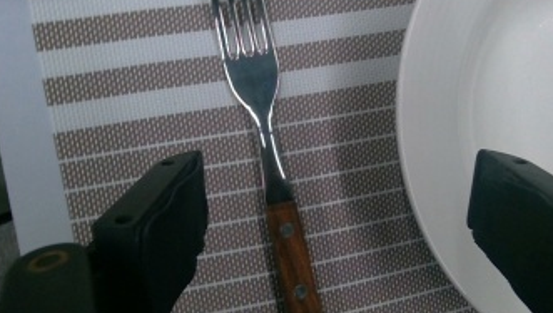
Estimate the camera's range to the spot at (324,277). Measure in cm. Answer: The camera is 16.9 cm from the spot at (324,277).
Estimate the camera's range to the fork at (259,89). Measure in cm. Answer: The camera is 16.0 cm from the fork at (259,89).
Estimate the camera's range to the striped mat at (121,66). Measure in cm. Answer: The camera is 15.8 cm from the striped mat at (121,66).
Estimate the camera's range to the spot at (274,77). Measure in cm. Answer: The camera is 16.0 cm from the spot at (274,77).
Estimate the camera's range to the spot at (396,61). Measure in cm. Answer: The camera is 16.6 cm from the spot at (396,61).
